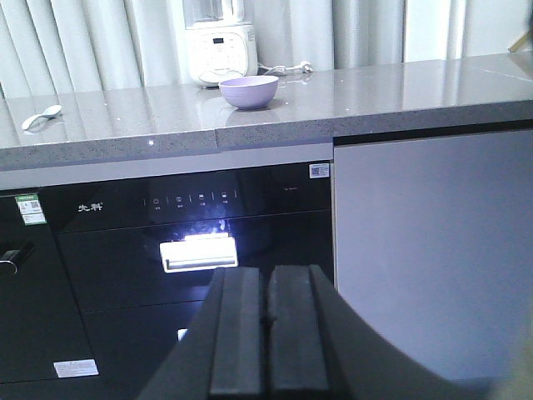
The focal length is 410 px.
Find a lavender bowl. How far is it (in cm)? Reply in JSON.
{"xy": [248, 91], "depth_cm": 86.7}
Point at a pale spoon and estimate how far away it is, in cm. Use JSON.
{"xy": [53, 110], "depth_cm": 102.4}
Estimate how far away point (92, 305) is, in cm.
96.1
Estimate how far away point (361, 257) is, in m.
0.919
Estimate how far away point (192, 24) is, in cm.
123.2
